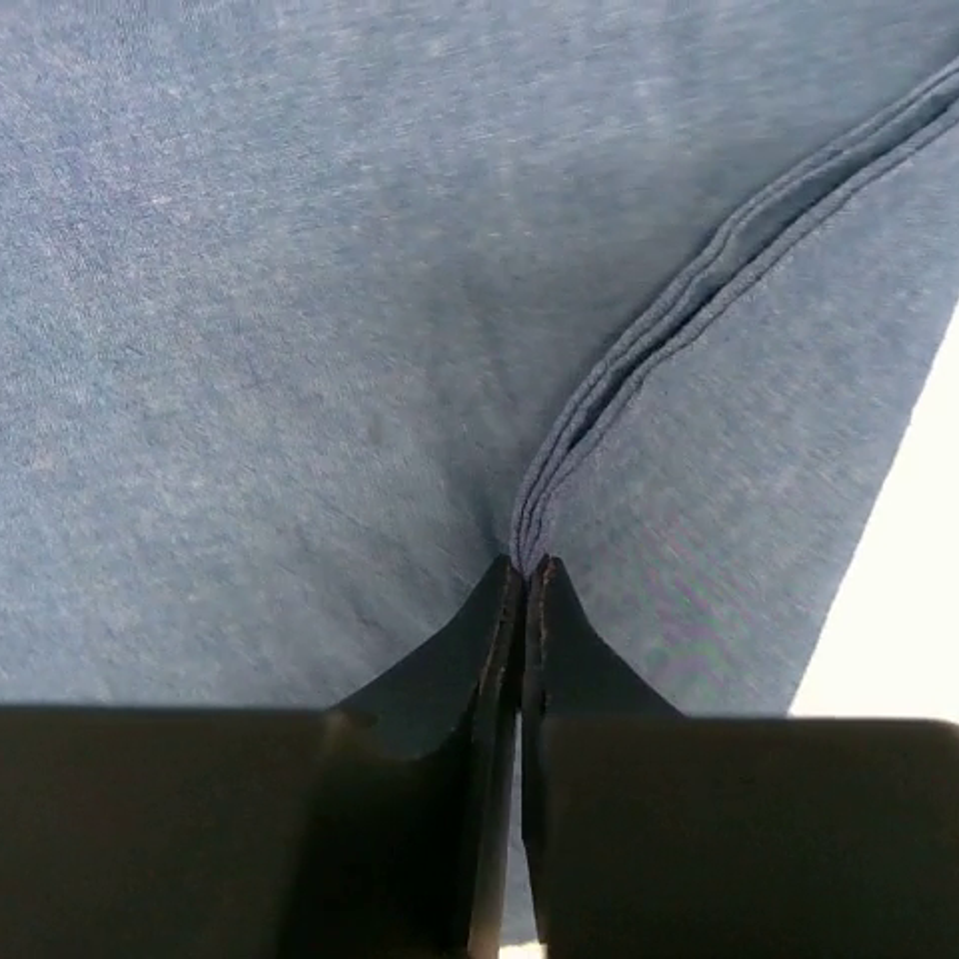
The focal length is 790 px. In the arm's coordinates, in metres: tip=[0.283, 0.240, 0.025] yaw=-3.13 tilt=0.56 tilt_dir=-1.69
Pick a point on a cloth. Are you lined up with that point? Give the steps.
Cloth: pixel (330, 304)
Where the gripper would land: (529, 559)
Offset right in the picture ≈ -0.034 m
Offset up in the picture ≈ 0.051 m
Picture right, in the arm's axes = (cos(yaw), sin(yaw)) = (cos(-3.13), sin(-3.13)) = (-1.000, -0.012)
Picture up, in the arm's axes = (-sin(yaw), cos(yaw)) = (0.012, -1.000)
Move = offset right × picture right + offset up × picture up = -0.034 × (-1.000, -0.012) + 0.051 × (0.012, -1.000) = (0.035, -0.051) m
Goal = tip + move = (0.283, 0.240) + (0.035, -0.051) = (0.318, 0.189) m
Distance to move = √(0.035² + (-0.051)²) = 0.062 m
Lined up (within 0.02 m)? 0.062 ≥ 0.02, so no
